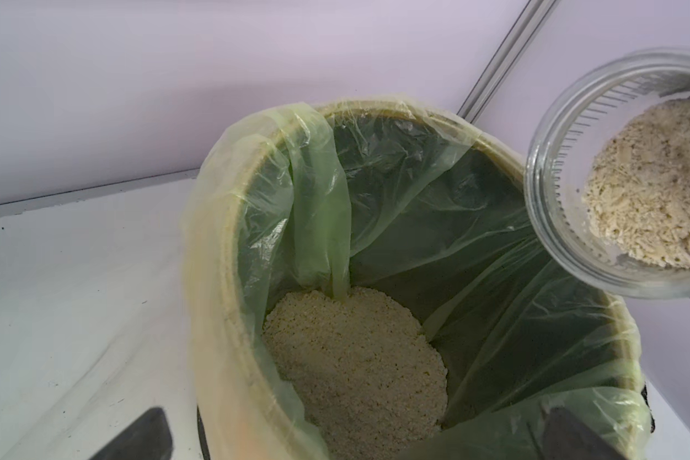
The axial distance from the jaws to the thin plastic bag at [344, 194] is 17.6 cm.
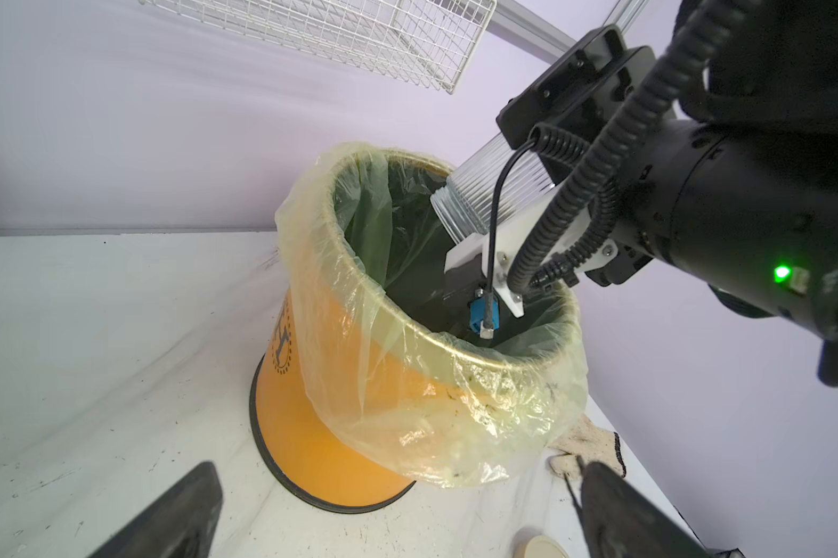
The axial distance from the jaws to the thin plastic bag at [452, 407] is 8.9 cm.
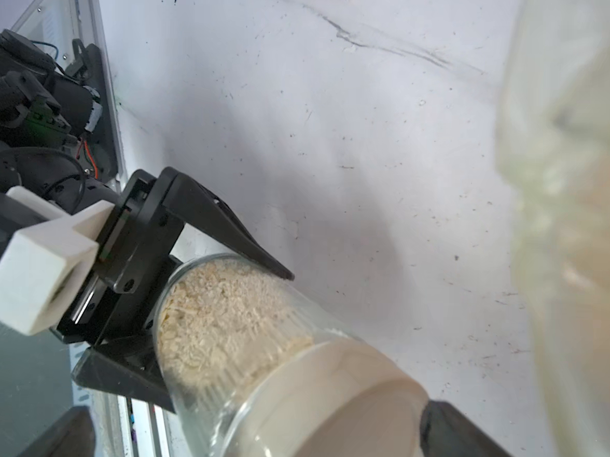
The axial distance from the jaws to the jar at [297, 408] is 0.6 cm.
